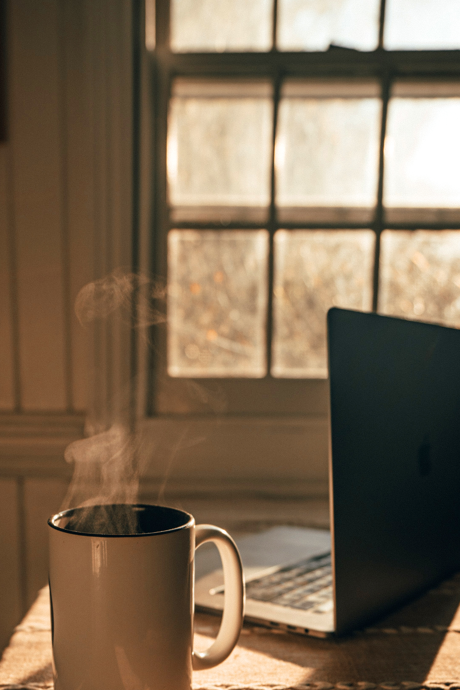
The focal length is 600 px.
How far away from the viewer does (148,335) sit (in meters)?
1.47

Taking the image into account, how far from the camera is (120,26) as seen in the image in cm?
138

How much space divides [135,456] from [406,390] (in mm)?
804

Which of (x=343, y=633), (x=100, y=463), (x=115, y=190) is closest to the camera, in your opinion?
(x=343, y=633)

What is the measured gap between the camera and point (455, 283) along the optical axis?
1531 millimetres

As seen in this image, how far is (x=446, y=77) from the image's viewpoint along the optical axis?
1.52 m

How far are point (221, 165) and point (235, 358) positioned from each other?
1.57 feet

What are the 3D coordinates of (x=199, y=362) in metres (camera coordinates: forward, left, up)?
(1.53, 0.08, -0.05)

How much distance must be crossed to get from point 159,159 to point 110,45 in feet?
0.86

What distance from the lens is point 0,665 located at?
535mm

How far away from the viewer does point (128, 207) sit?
1.40 m

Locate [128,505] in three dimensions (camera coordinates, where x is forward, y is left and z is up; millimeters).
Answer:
(514, 89, -141)

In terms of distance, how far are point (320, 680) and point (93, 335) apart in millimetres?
1010

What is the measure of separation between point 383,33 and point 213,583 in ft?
4.43

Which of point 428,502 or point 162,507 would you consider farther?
point 428,502

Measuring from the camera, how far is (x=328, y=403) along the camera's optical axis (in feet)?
1.90

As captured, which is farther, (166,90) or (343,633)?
(166,90)

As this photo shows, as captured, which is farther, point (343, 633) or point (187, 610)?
point (343, 633)

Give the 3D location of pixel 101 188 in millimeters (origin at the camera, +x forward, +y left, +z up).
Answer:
(1388, 294, 356)

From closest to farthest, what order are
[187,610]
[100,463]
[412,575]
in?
[187,610], [412,575], [100,463]

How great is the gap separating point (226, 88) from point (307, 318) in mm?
597

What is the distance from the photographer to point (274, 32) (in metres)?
1.50

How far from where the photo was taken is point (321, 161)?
5.01ft
